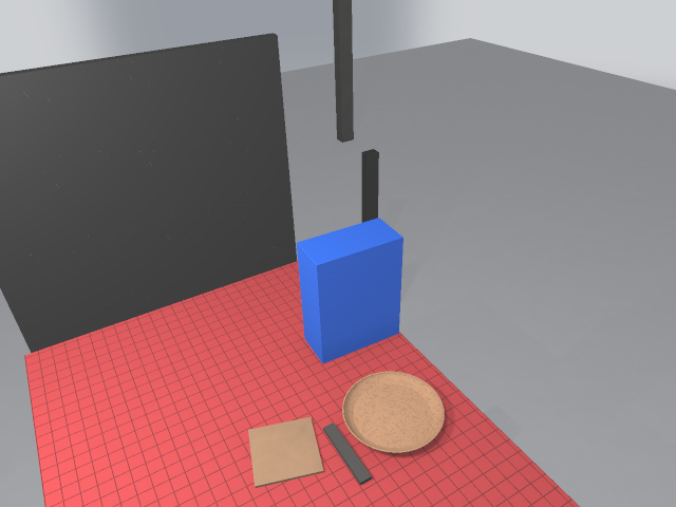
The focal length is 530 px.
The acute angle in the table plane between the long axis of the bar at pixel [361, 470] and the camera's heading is 29 degrees.
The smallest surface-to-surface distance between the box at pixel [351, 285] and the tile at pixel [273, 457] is 102 mm.
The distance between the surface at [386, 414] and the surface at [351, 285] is 182 mm.
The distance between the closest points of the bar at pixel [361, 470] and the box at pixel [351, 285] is 114 mm.
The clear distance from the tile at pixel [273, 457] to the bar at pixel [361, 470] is 12 mm.
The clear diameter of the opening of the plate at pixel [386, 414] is 133 mm.
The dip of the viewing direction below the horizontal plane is 34 degrees.
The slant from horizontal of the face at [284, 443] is 0 degrees.
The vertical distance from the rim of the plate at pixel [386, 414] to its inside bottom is 11 mm.
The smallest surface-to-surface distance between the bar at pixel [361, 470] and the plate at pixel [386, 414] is 11 mm.
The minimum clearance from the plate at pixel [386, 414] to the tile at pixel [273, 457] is 42 mm.
